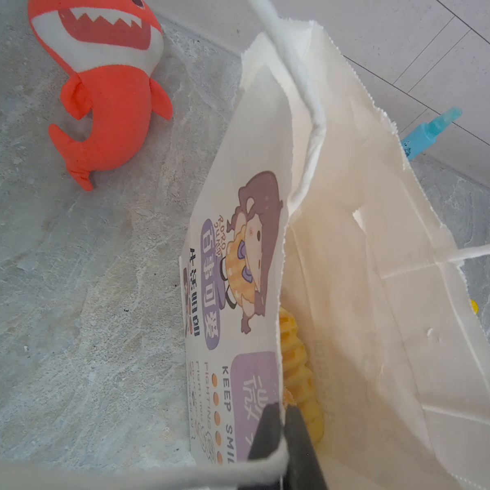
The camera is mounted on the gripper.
1. What's the fingertip-to-target distance if the target is the red plush shark, in meters?
0.347 meters.
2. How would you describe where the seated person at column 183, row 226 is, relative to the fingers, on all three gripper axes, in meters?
No seated person in this image.
